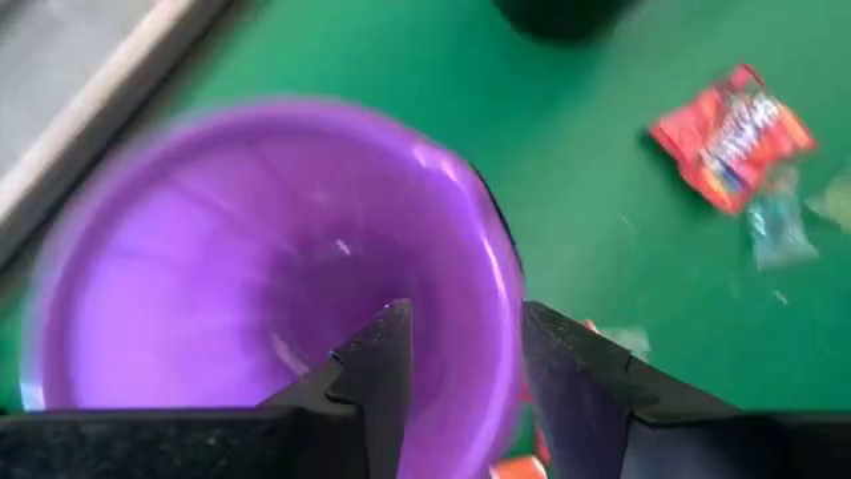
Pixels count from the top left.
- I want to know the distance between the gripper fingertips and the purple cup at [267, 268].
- 186 mm
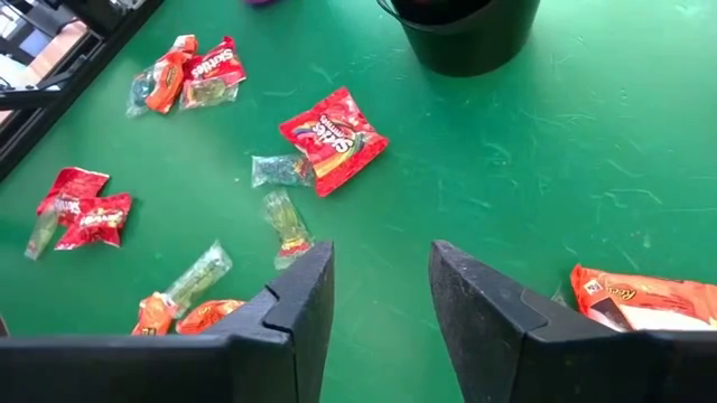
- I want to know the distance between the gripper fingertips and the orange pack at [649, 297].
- 211 mm
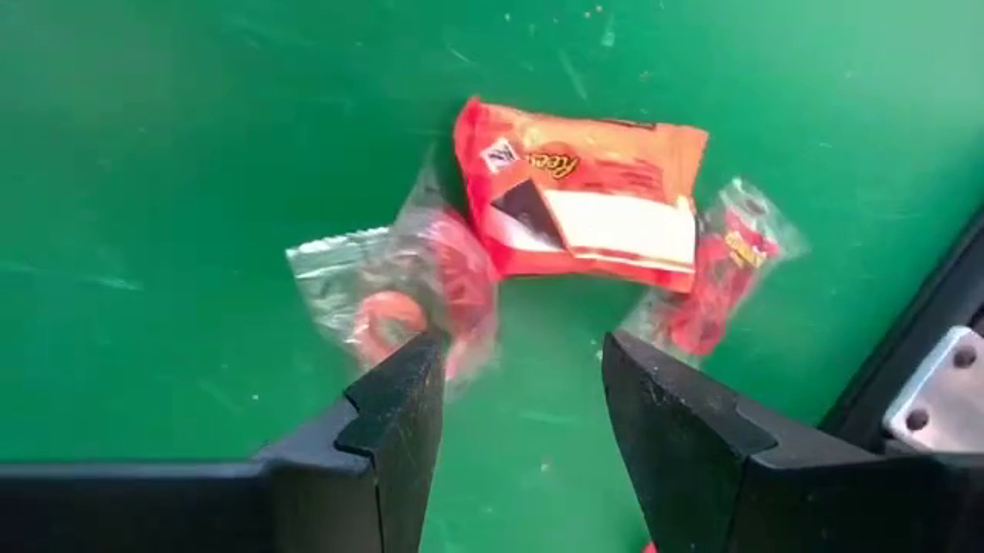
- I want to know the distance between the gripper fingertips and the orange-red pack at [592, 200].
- 57 mm
